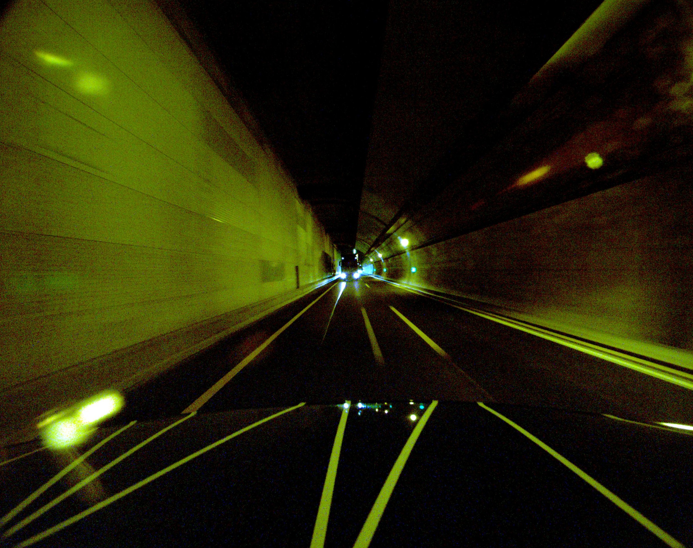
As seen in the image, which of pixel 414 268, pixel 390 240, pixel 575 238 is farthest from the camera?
pixel 390 240

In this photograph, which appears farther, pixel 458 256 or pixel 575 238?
pixel 458 256

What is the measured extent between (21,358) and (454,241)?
14048mm

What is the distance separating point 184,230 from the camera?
238 inches

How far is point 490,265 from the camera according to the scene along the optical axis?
401 inches

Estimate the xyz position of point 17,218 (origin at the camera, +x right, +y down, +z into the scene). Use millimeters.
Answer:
(-3832, -646, 3035)

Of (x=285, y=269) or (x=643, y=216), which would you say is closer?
(x=643, y=216)

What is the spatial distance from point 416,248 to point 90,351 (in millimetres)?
19626

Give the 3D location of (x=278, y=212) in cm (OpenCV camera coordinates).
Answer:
(-370, -335, 1413)

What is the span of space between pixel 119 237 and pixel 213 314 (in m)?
3.24

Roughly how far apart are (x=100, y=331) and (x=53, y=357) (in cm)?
66

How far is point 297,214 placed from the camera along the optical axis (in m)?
19.3

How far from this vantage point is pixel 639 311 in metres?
4.82

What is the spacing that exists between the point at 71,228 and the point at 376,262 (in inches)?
2151

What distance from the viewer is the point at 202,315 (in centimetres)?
658

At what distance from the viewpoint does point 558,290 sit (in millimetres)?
6801

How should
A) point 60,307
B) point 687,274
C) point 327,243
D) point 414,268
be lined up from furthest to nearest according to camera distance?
point 327,243
point 414,268
point 687,274
point 60,307

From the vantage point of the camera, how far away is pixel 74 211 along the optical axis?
3.64 m

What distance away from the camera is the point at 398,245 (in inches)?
1045

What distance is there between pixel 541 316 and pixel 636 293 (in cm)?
237

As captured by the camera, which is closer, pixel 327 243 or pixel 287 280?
pixel 287 280

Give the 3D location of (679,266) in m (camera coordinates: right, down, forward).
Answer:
(5.66, -0.13, 4.31)

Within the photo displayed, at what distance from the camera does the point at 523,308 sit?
26.0 feet
